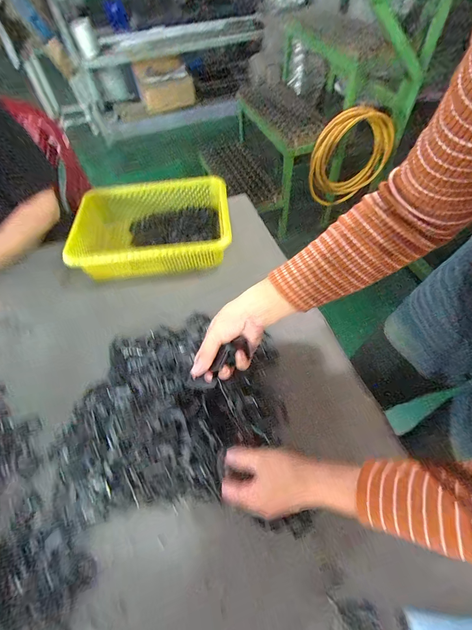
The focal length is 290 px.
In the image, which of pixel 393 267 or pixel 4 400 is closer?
pixel 393 267

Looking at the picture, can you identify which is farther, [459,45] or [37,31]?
[37,31]

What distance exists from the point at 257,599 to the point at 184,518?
13.0cm

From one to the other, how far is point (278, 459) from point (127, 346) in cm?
36.8

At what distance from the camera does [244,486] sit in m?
0.310

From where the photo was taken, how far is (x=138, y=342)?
550 millimetres

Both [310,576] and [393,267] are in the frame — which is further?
[310,576]

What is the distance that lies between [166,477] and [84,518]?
0.431 ft

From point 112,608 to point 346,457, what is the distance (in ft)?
1.207

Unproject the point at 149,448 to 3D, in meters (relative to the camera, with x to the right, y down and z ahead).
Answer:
(-0.128, 0.197, 0.422)

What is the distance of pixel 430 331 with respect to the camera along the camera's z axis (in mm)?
505

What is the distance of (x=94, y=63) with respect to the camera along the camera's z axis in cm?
194.3

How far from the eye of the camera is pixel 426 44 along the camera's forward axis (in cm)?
106.5

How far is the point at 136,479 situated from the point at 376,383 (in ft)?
1.877

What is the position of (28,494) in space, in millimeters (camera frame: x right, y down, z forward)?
(-315, 273, 433)

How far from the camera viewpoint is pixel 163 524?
1.329ft

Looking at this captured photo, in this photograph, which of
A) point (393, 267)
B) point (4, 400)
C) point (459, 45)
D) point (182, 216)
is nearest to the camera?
point (393, 267)

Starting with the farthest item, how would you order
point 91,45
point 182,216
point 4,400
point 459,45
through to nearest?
point 91,45 > point 459,45 > point 182,216 > point 4,400

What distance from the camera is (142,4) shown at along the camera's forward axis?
190.0 cm

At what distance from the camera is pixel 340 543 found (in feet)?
1.269

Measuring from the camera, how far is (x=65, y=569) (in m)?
0.381

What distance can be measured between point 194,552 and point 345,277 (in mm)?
415

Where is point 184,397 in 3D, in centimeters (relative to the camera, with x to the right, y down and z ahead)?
(-8.2, 13.1, 45.2)
